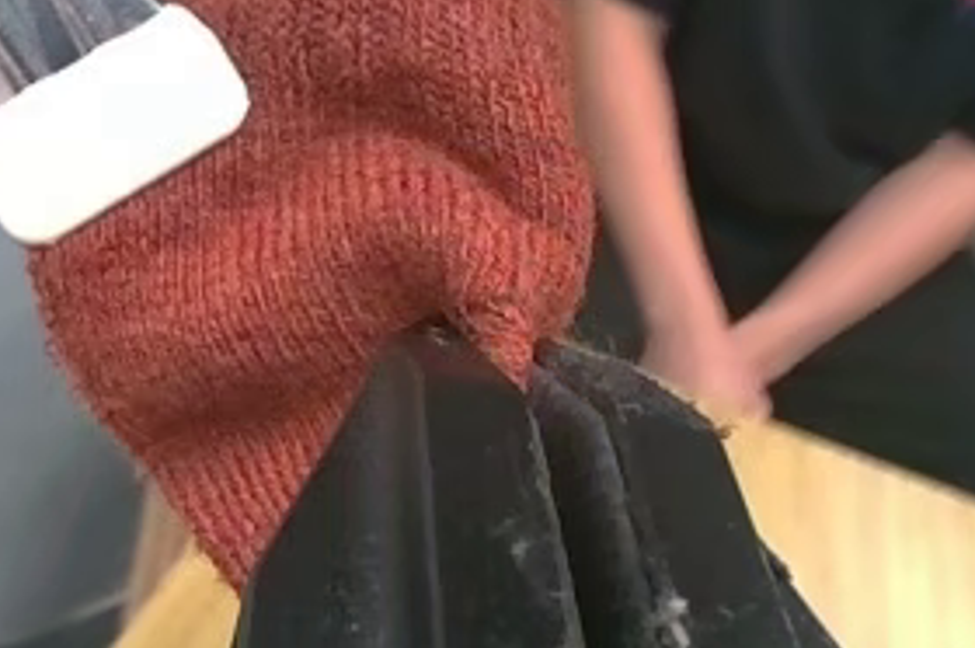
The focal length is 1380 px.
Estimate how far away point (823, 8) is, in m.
0.879
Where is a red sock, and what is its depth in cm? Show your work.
Pixel: (398, 186)
Edge pixels: (95, 221), (575, 306)
Apparent span = sqrt((575 - 95)^2 + (306 - 221)^2) = 487 px
Real span: about 3.9 cm
Distance = focal length * real span / apparent span = 1380 * 3.9 / 487 = 11.1 cm
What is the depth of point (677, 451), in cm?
8.0
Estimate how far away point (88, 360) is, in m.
0.110
